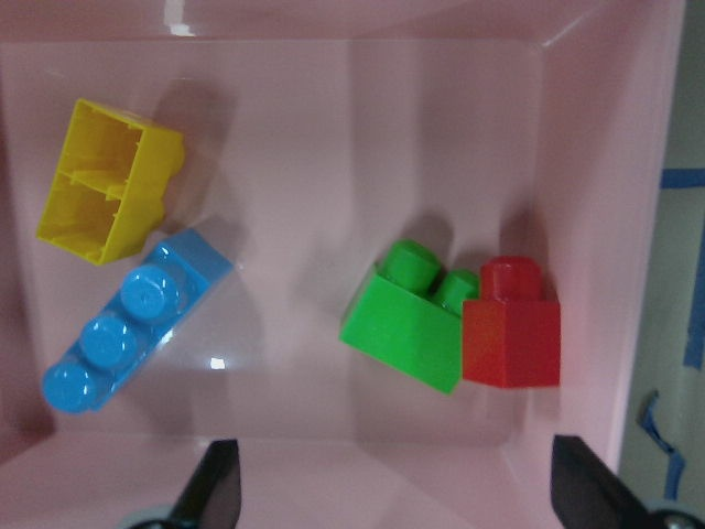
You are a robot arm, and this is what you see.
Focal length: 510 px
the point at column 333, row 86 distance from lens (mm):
251
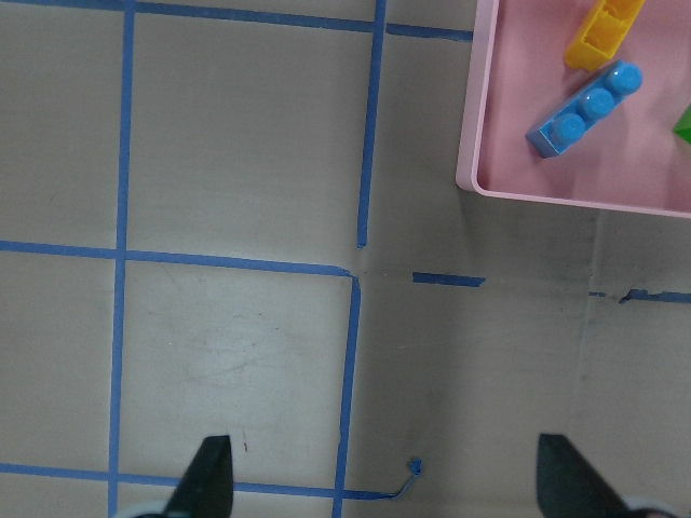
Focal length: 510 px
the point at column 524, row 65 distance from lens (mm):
484
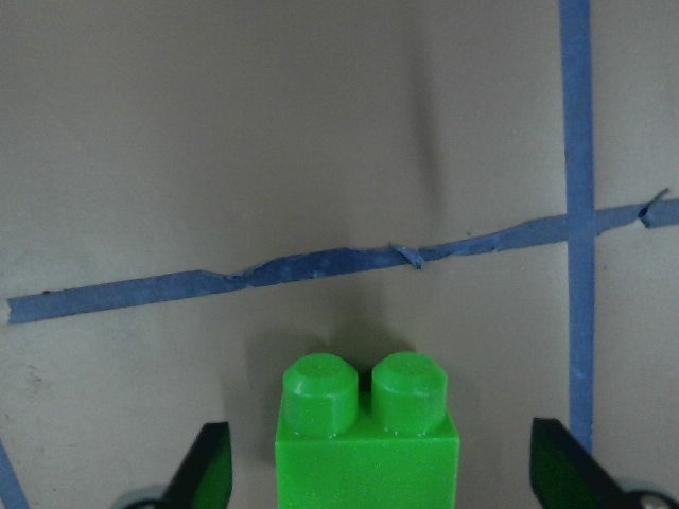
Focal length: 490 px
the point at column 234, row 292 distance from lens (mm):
182
